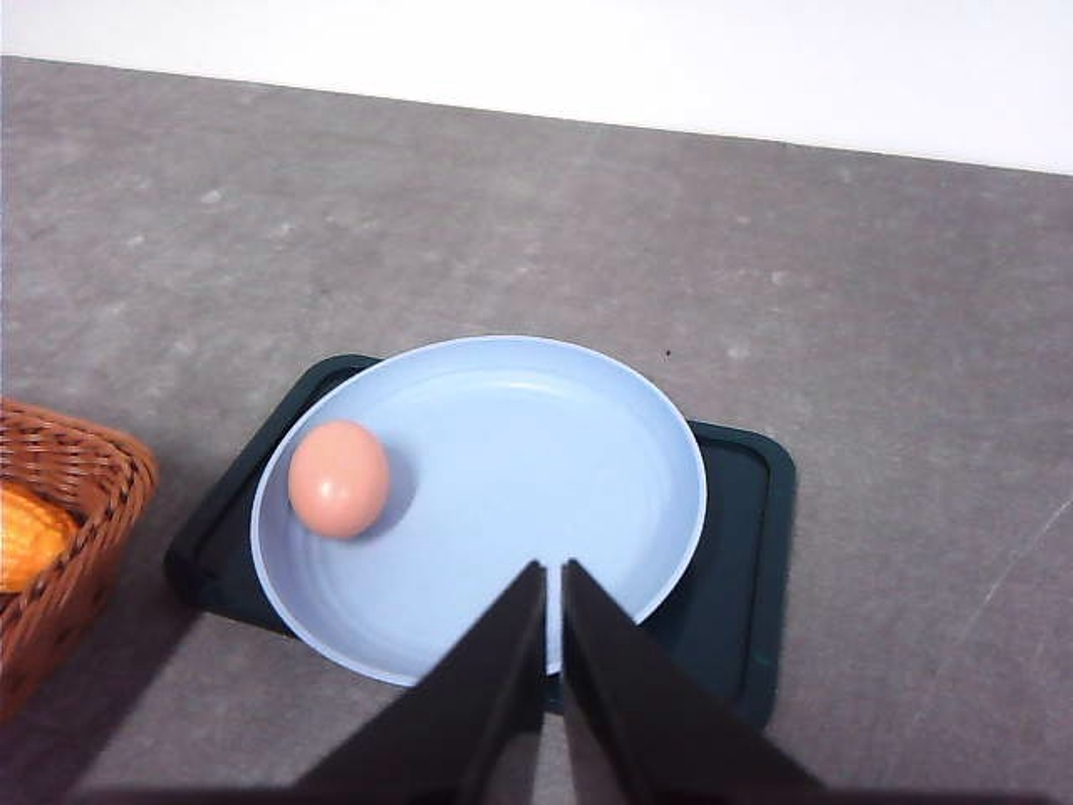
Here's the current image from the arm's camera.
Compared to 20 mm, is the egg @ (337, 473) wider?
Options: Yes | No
Yes
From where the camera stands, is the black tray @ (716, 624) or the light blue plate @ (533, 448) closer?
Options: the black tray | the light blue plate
the black tray
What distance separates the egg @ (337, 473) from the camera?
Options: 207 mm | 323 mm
323 mm
